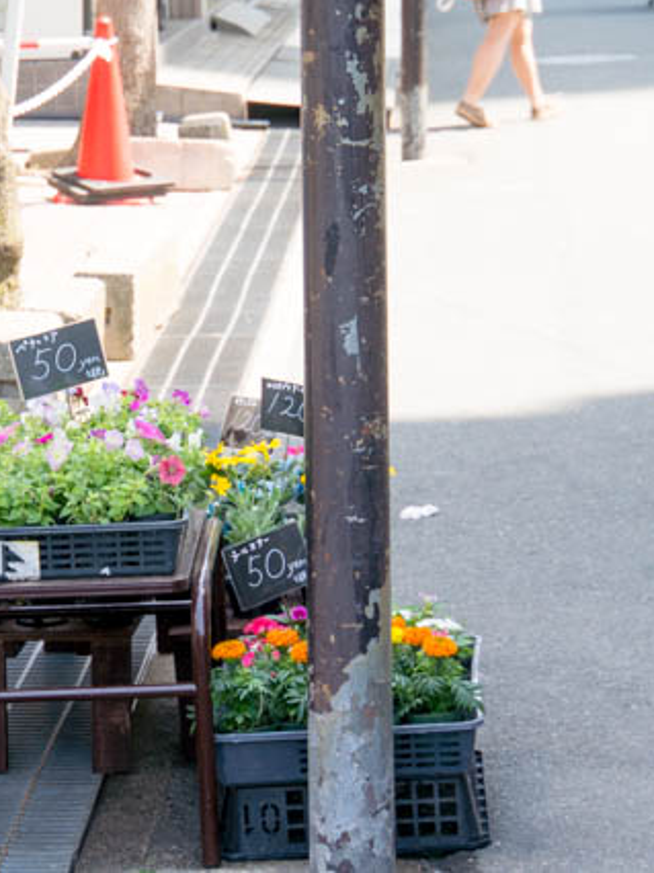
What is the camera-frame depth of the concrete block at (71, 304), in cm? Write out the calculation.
Edge pixels: (23, 295), (108, 308)
Physical size across the line of sight ≈ 29.3 cm
Size in the image = √((108 − 23)² + (308 − 295)²) = 86 px
Focal length ≈ 2290 px
Distance = focal length × physical size / size in the image = 2290 × 29.3 / 86 = 780.2 cm
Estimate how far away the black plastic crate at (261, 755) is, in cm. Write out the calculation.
Edge pixels: (216, 760), (307, 756)
Physical size across the line of sight ≈ 18.4 cm
Size in the image = √((307 − 216)² + (760 − 756)²) = 91 px
Distance = focal length × physical size / size in the image = 2290 × 18.4 / 91 = 463.0 cm
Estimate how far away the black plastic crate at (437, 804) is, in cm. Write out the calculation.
Edge pixels: (473, 751), (473, 851)
Physical size across the line of sight ≈ 20.1 cm
Size in the image = 851 − 751 = 100 px
Distance = focal length × physical size / size in the image = 2290 × 20.1 / 100 = 460.3 cm
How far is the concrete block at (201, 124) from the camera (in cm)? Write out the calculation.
Edge pixels: (178, 125), (232, 127)
Physical size across the line of sight ≈ 33.8 cm
Size in the image = √((232 − 178)² + (127 − 125)²) = 54 px
Distance = focal length × physical size / size in the image = 2290 × 33.8 / 54 = 1433.4 cm
